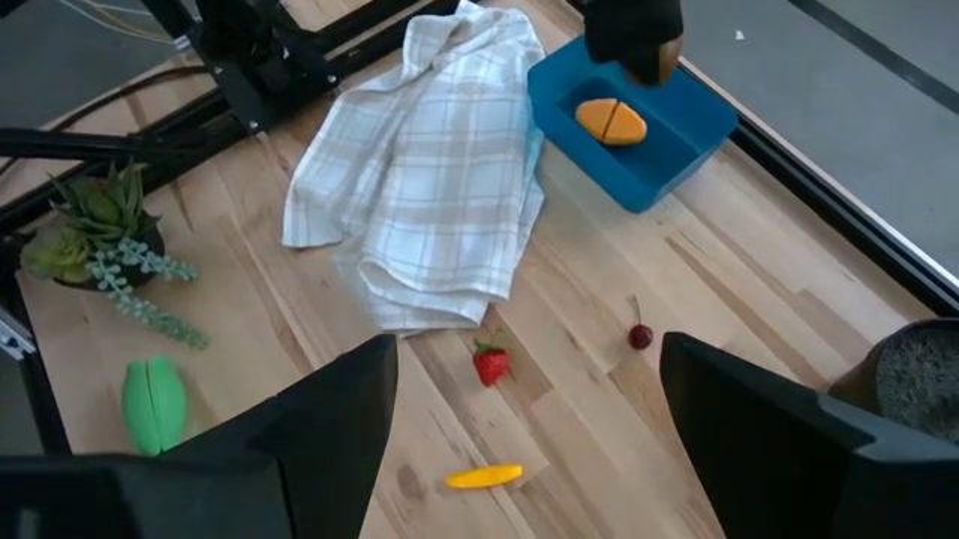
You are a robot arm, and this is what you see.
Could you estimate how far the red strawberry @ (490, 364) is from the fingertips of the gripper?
33 centimeters
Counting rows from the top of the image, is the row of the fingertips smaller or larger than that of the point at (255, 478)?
Smaller
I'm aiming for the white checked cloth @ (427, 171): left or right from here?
Left
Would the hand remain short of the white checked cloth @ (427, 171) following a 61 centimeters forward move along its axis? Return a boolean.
False
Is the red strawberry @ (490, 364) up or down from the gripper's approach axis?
Down
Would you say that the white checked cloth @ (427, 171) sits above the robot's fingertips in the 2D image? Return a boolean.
True
